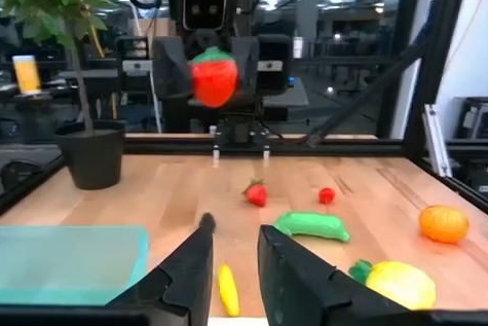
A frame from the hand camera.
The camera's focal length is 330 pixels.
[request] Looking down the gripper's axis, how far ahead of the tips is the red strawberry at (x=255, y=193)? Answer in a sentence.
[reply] The axial distance from the jaws to the red strawberry at (x=255, y=193) is 37.9 centimeters.
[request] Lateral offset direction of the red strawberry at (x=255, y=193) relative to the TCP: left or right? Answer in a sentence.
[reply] The side of the gripper that the red strawberry at (x=255, y=193) is on is the right.
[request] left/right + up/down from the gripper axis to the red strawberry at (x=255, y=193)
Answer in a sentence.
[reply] Aligning the claw with the red strawberry at (x=255, y=193) in the gripper's own frame takes 6.3 centimeters to the right and 13.4 centimeters down.
